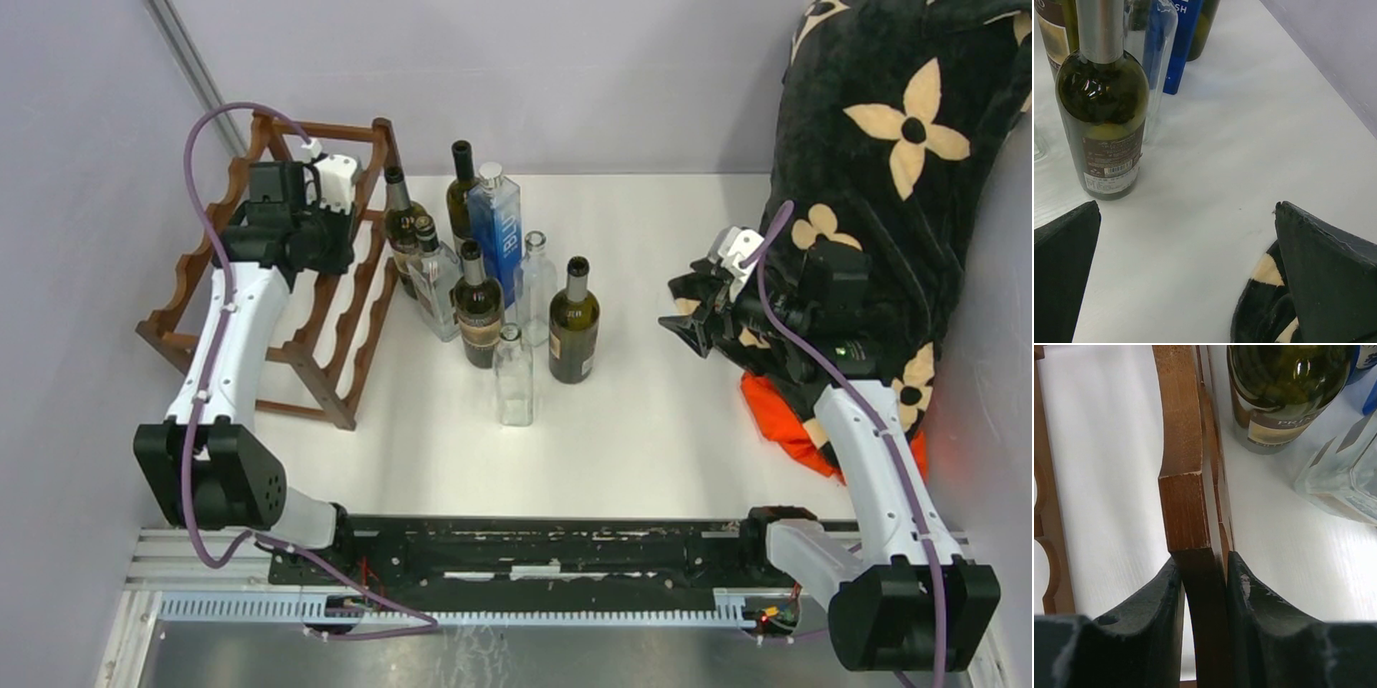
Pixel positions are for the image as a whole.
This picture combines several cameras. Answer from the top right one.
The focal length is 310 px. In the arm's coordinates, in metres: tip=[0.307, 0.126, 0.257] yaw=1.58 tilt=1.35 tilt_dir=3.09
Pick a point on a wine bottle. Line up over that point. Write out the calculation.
Wine bottle: pixel (1102, 121)
Spot straight below the gripper: (1138, 275)
Error right in the picture ~ -0.050 m
Error up in the picture ~ 0.088 m
Picture right, in the arm's axes = (cos(yaw), sin(yaw)) = (cos(1.58), sin(1.58)) = (-0.009, 1.000)
Picture up, in the arm's axes = (-sin(yaw), cos(yaw)) = (-1.000, -0.009)
Move = error right * picture right + error up * picture up = -0.050 * (-0.009, 1.000) + 0.088 * (-1.000, -0.009) = (-0.088, -0.051) m
Target = tip + move = (0.307, 0.126) + (-0.088, -0.051) = (0.219, 0.075) m
Length of the move = sqrt((-0.088)**2 + (-0.051)**2) = 0.102 m
Lined up already (within 0.02 m)? 0.102 >= 0.02, so no
